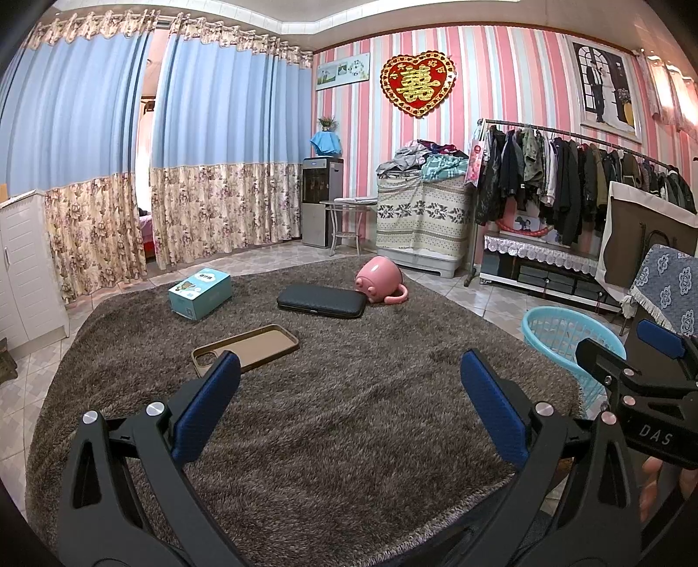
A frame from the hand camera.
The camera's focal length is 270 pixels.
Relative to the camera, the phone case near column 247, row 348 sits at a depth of 35 centimeters.
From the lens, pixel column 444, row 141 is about 224 centimeters away.
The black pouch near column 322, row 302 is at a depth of 47 centimeters.
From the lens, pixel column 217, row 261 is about 242 centimeters away.
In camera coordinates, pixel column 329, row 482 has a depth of 18 centimeters.
